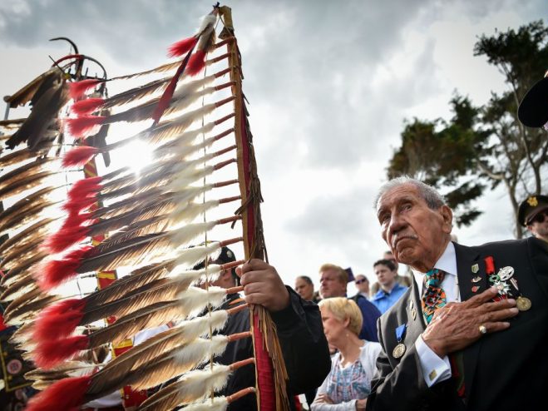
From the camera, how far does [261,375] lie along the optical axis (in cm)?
151

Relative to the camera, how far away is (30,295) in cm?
168

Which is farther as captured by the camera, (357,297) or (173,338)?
(357,297)

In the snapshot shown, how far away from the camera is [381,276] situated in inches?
256

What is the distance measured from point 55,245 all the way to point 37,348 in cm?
41

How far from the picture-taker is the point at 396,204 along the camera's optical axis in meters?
2.33

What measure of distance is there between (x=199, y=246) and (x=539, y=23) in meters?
20.3

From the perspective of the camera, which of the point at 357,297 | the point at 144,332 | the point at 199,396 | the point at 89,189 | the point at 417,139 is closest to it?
the point at 199,396

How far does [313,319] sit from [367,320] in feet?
10.5

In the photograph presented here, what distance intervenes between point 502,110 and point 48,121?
19554mm

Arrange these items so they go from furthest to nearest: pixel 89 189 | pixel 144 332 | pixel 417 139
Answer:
pixel 417 139, pixel 144 332, pixel 89 189

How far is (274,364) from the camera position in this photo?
4.89 ft

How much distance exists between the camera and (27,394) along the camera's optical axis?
15.3 ft

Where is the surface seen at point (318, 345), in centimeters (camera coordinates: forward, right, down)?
(180, 21, 65)

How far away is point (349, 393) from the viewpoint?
346 cm

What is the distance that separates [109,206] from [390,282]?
222 inches

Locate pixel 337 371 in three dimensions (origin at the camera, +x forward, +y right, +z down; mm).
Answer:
(3697, 603, 1586)

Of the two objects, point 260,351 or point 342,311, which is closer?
point 260,351

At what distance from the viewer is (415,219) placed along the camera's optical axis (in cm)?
225

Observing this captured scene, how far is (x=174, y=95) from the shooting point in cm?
179

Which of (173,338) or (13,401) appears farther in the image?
(13,401)

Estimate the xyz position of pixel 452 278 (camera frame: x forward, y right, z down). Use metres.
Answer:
(2.13, 0.98, 0.40)

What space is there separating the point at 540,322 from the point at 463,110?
2289 cm
